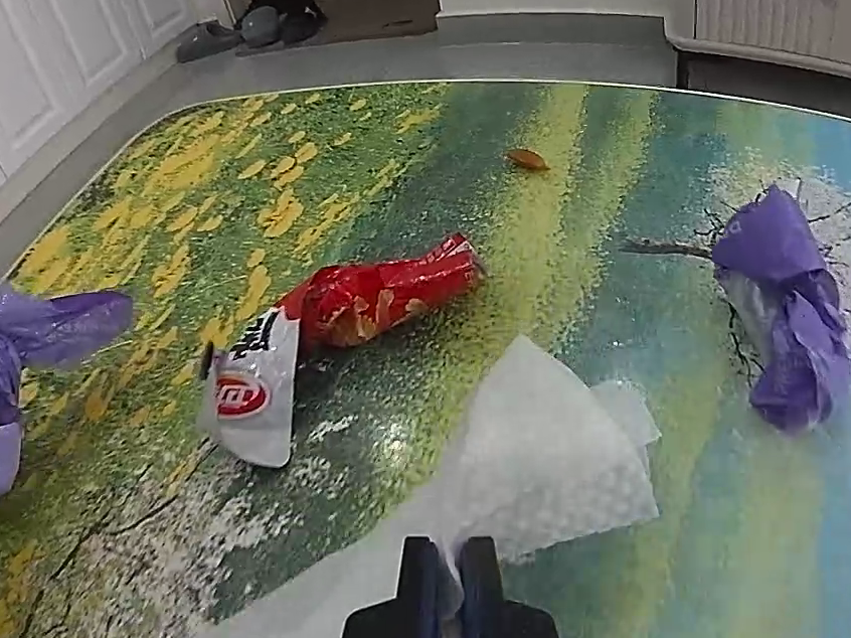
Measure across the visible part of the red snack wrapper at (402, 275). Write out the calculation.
Physical span ~ 5.8 cm
Edge pixels: (300, 326), (468, 243)
Span in pixels = sqrt((468 - 300)**2 + (326 - 243)**2) = 187 px
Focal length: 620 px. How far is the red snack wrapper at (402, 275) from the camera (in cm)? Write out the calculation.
Depth = focal length * physical span / span in pixels = 620 * 5.8 / 187 = 19.2 cm
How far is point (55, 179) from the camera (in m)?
1.54
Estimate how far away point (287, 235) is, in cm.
24.6
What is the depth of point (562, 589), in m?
0.14
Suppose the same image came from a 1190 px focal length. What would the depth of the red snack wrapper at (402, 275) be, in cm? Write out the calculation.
Depth = focal length * physical span / span in pixels = 1190 * 5.8 / 187 = 36.9 cm
